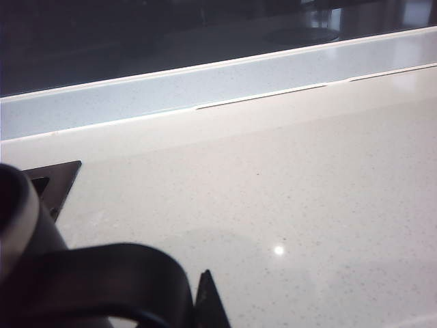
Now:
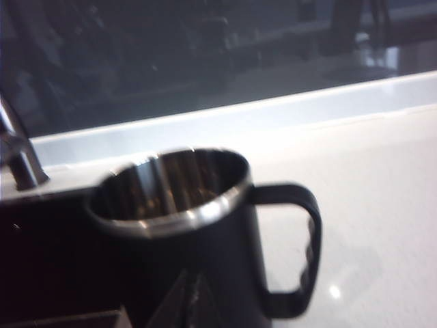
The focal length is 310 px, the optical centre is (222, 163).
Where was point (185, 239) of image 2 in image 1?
moved
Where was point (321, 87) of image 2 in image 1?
[260, 52]
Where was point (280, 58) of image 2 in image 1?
[211, 14]
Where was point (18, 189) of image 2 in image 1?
out of view
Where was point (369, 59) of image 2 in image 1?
[314, 21]
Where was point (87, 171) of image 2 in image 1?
out of view
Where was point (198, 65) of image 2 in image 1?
[108, 19]
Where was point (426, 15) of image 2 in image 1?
out of view
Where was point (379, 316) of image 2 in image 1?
out of view
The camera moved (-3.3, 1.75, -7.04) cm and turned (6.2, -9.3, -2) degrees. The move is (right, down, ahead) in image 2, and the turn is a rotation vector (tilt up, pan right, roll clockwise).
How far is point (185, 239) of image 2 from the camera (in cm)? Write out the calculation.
In image 1: it moved, so can't triangulate
Estimated depth: about 12.5 cm
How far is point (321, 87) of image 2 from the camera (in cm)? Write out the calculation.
In image 1: (260, 52)
Lens distortion: small
Without the rotation = (260, 52) rotated by (-6.2, 9.3, 2) degrees = (314, 88)
Shift in x = 314 - 321 = -7 px, too small to triangulate
Estimated depth: about 53.2 cm
